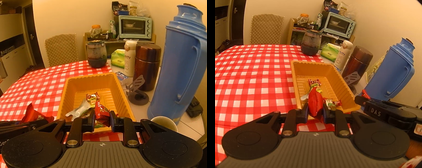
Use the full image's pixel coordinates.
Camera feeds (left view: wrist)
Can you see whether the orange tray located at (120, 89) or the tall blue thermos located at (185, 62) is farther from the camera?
orange tray

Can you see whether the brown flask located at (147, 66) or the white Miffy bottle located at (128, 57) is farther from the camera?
white Miffy bottle

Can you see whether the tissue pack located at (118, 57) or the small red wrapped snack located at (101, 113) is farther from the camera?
tissue pack

